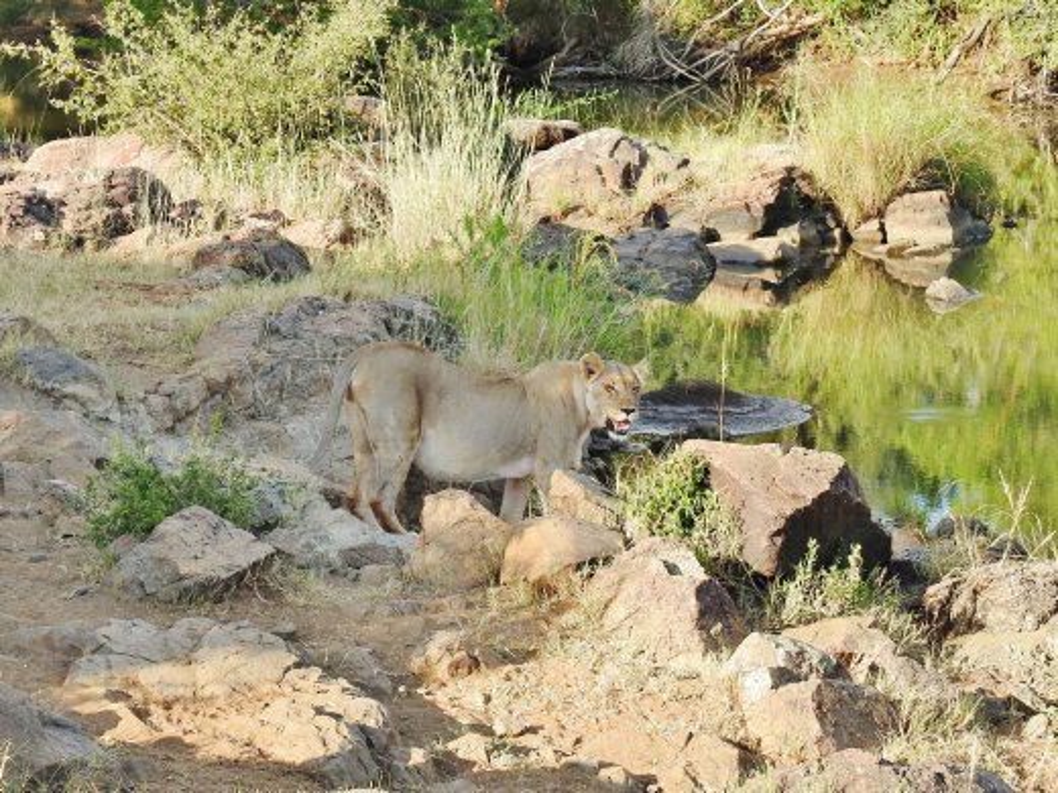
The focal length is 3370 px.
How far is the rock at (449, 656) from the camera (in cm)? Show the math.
Opposite edges: (410, 662), (480, 662)
True size ≈ 27.0 cm
Size in the image = 480 − 410 = 70 px
Distance = focal length × true size ÷ size in the image = 3370 × 27.0 ÷ 70 = 1299.9 cm
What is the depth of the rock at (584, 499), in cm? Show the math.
Opposite edges: (548, 492), (622, 509)
True size ≈ 37.5 cm
Size in the image = √((622 − 548)² + (509 − 492)²) = 76 px
Distance = focal length × true size ÷ size in the image = 3370 × 37.5 ÷ 76 = 1662.8 cm
